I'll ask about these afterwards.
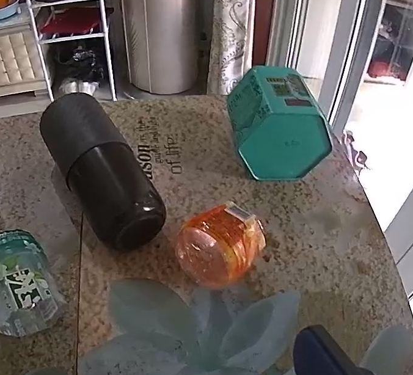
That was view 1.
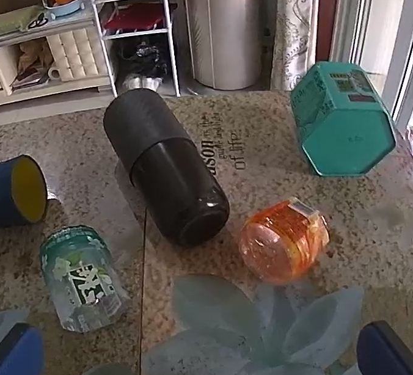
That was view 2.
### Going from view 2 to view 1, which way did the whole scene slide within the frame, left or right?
left

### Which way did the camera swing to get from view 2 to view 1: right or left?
right

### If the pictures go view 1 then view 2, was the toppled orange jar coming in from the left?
yes

